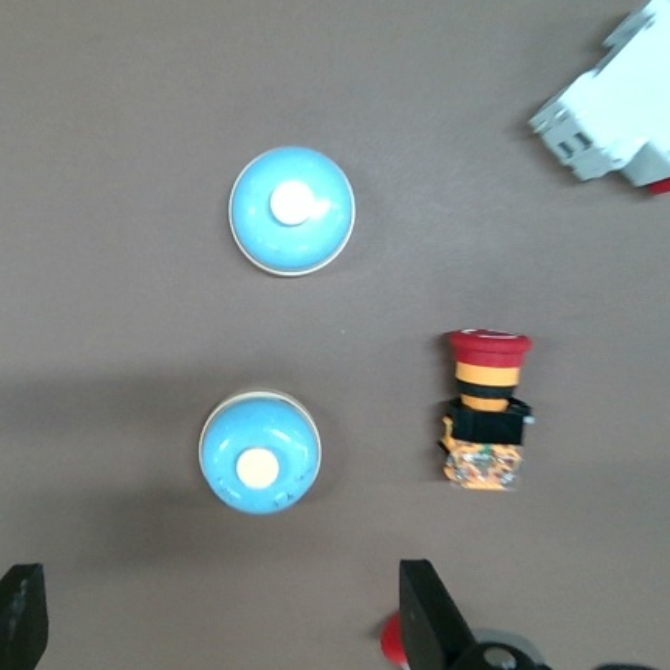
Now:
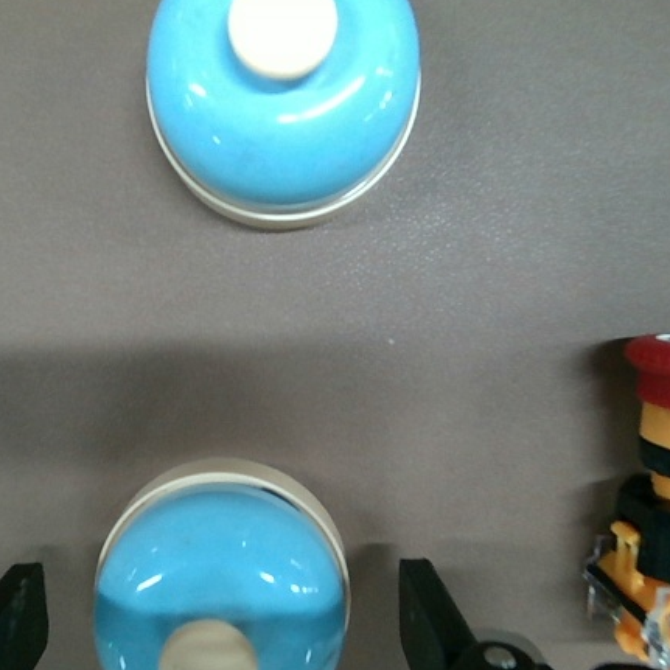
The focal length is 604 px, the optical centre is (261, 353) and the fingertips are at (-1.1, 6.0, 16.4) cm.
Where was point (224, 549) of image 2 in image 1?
[263, 423]
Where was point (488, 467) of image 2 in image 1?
[388, 392]
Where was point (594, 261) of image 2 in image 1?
[439, 294]
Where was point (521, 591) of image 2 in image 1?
[404, 454]
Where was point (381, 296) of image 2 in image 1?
[338, 309]
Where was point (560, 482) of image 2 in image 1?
[422, 401]
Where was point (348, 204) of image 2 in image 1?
[322, 267]
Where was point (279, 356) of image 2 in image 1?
[288, 338]
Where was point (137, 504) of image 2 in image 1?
[221, 406]
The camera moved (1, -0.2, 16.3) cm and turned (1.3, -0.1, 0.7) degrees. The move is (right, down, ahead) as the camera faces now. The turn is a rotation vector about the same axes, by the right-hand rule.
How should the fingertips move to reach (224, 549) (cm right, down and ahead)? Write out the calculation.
In image 1: (263, 423)
Lens distortion: small
Without the rotation = (263, 423) rotated by (-1.3, 0.1, -0.7) degrees = (265, 437)
Shift in y = 437 - 549 = -112 px
Pixels from centre = 437 - 353 = 84 px
Depth = (focal length * move down - pixels from centre * move ahead) / shift = (604 * (-0.2) - 84 * 16.3) / (-112) = (-120.8 - 1369.2) / (-112) = -1490 / (-112) = 13.3 cm
Right of the camera = (x - centre x) * depth / focal length = (224 - 261) * 13.3 / 604 = -0.8 cm
Down from the camera = (y - centre y) * depth / focal length = (549 - 353) * 13.3 / 604 = 4.3 cm
Offset = (right, down, depth) - fingertips = (-0.8, 4.3, 13.3) - (-1.1, 6.0, 16.4) = (0.3, -1.7, -3.1) cm
Between the fingers? no
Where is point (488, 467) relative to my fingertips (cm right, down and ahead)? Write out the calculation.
In image 1: (388, 392)
Lens distortion: small
Without the rotation = (388, 392) rotated by (-1.3, 0.1, -0.7) degrees = (390, 404)
Shift in x = 390 - 488 = -98 px
Pixels from centre = 390 - 261 = 129 px
Depth = (focal length * move right - pixels from centre * move ahead) / shift = (604 * 1 - 129 * 16.3) / (-98) = (604 - 2102.7) / (-98) = -1498.7 / (-98) = 15.3 cm
Right of the camera = (x - centre x) * depth / focal length = (488 - 261) * 15.3 / 604 = 5.8 cm
Down from the camera = (y - centre y) * depth / focal length = (467 - 353) * 15.3 / 604 = 2.9 cm
Offset = (right, down, depth) - fingertips = (5.8, 2.9, 15.3) - (-1.1, 6.0, 16.4) = (6.9, -3.1, -1.1) cm
Between the fingers? no
